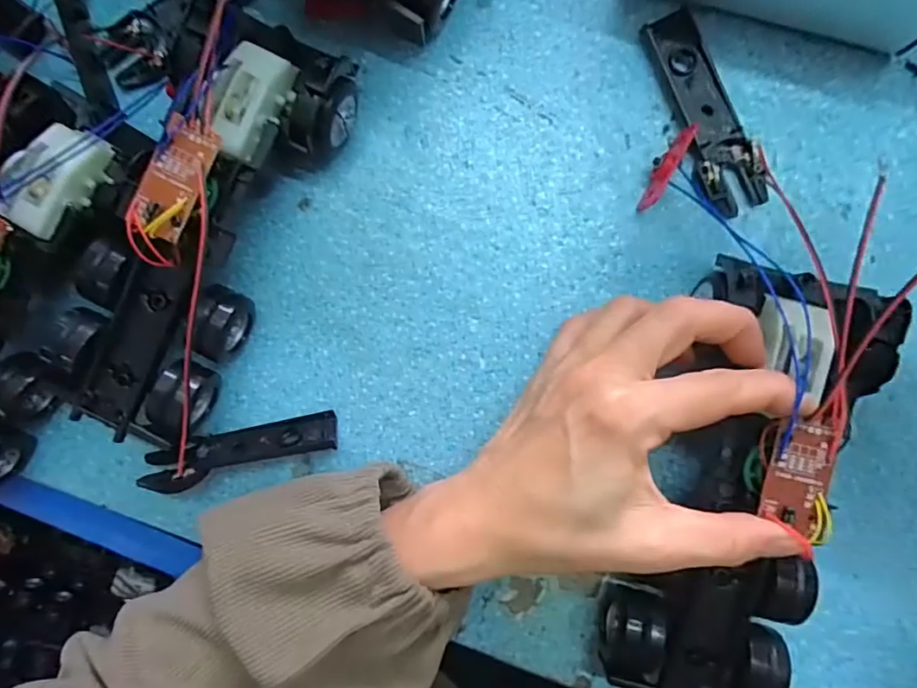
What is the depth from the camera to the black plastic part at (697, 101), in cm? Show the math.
Edges: (661, 17), (749, 208)
Physical span across the view ≈ 9.5 cm
Span in pixels = √((749 - 661)² + (208 - 17)²) = 210 px
Focal length ≈ 550 px
Depth = focal length · physical span / span in pixels = 550 · 9.5 / 210 = 24.9 cm
